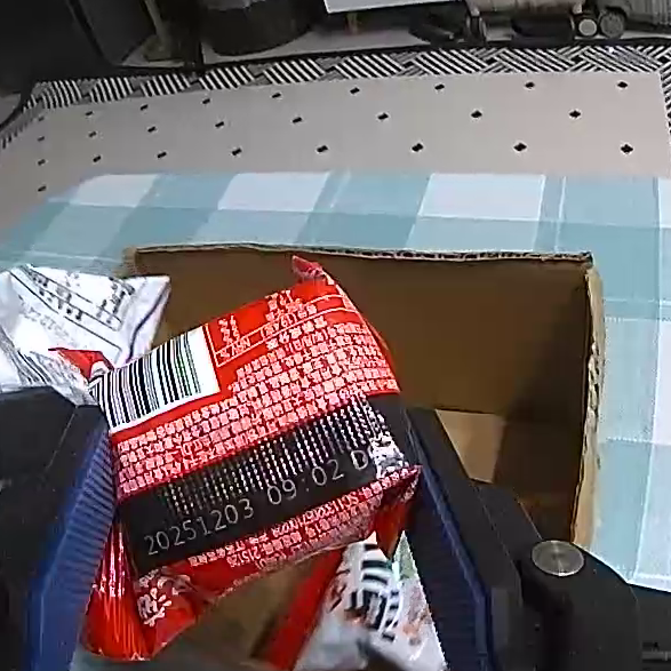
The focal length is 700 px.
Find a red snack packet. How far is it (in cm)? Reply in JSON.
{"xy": [263, 445], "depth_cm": 10.4}
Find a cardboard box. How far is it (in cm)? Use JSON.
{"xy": [497, 342], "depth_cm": 25.6}
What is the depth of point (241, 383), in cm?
10.8
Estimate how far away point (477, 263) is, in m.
0.236
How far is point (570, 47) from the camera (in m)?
1.404
